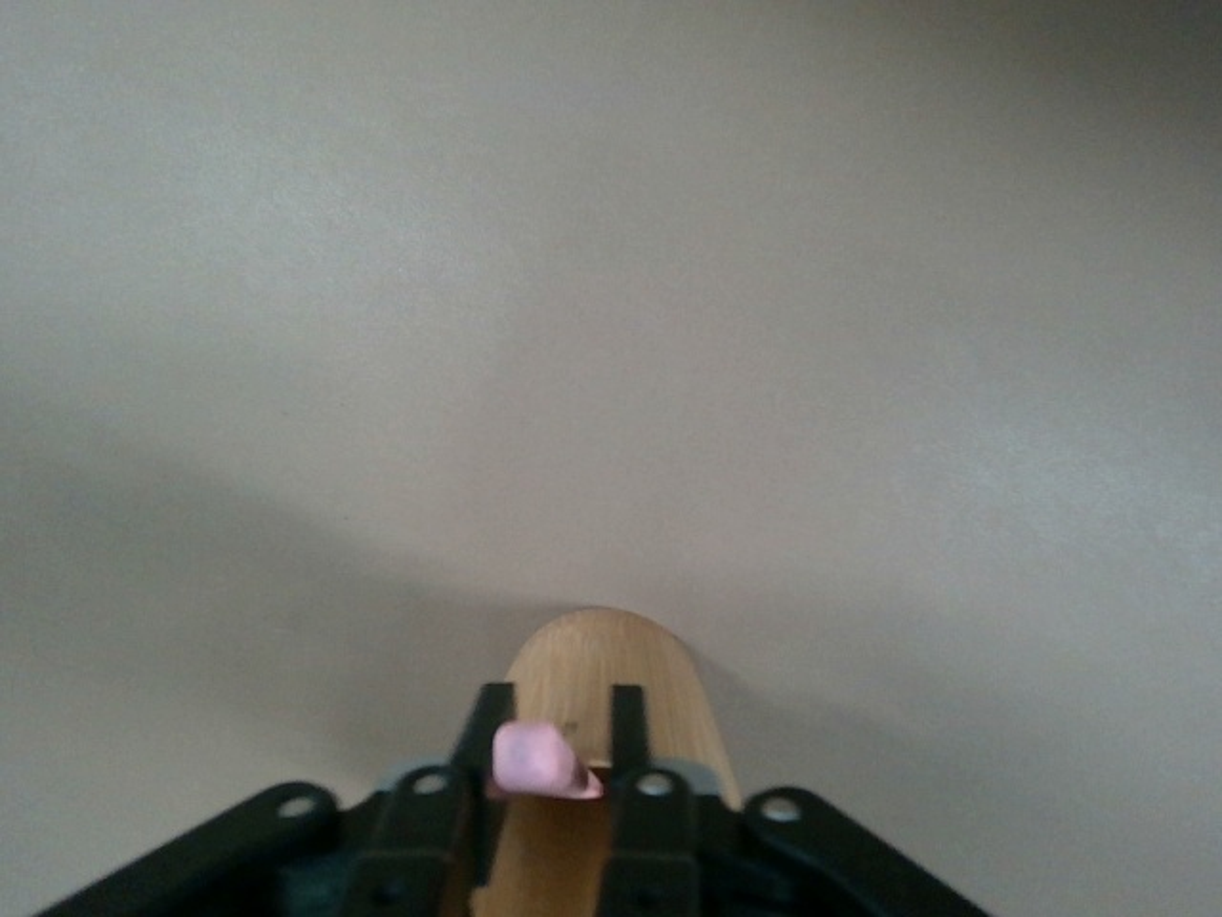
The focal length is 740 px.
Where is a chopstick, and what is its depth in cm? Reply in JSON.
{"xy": [539, 759], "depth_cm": 12.3}
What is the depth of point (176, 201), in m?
0.279
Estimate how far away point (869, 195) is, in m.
0.278
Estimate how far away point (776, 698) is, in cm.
29.4
